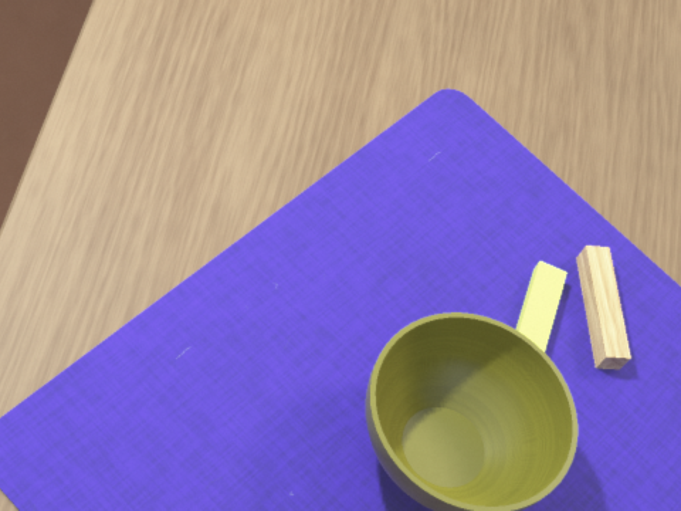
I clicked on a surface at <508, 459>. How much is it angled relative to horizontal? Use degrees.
44

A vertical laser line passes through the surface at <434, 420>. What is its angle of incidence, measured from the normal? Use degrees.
0

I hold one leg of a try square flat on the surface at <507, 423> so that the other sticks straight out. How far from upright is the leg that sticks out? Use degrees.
45

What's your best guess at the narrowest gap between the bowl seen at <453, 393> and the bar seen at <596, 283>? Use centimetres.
6.5

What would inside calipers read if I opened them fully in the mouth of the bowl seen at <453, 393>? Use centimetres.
10.7

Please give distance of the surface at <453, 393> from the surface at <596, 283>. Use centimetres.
12.3

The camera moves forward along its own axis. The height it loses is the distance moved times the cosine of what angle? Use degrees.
34

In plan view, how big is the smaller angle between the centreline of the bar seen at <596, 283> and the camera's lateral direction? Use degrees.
86

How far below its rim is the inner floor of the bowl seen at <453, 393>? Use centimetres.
5.1

